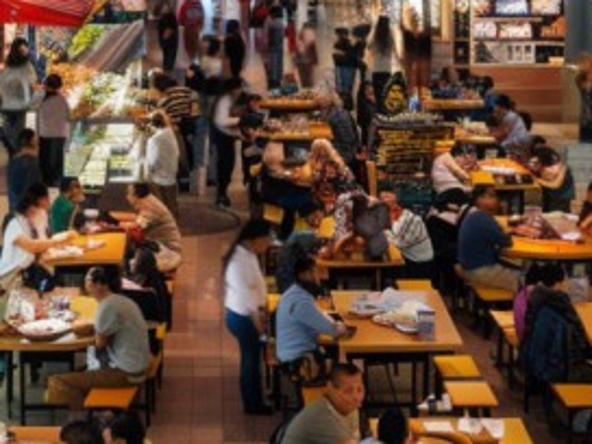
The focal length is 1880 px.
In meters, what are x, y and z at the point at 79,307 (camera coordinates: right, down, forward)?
(-1.57, 0.62, 13.53)

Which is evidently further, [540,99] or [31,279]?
[540,99]

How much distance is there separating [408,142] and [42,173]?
4934 millimetres

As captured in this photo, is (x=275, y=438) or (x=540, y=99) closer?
(x=275, y=438)

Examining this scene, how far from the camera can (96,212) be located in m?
16.4

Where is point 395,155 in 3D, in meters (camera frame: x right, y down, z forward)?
(0.96, -0.64, 18.41)

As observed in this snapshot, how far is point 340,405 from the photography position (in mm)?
10258

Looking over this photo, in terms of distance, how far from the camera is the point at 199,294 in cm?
1798

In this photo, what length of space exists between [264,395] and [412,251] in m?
2.00

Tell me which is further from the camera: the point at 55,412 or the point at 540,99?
the point at 540,99

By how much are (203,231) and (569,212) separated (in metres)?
4.20

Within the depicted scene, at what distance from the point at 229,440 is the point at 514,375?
2602mm

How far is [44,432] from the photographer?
35.5ft

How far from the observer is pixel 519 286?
593 inches

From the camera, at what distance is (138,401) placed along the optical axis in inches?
534

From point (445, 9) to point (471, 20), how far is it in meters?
1.20

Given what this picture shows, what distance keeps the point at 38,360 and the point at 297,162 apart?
22.7ft

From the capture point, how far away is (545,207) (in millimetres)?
19222

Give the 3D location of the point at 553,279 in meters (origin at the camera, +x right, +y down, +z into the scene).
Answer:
(1.89, 0.43, 13.89)

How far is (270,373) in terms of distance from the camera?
14.5m

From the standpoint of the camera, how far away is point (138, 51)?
30.0 metres
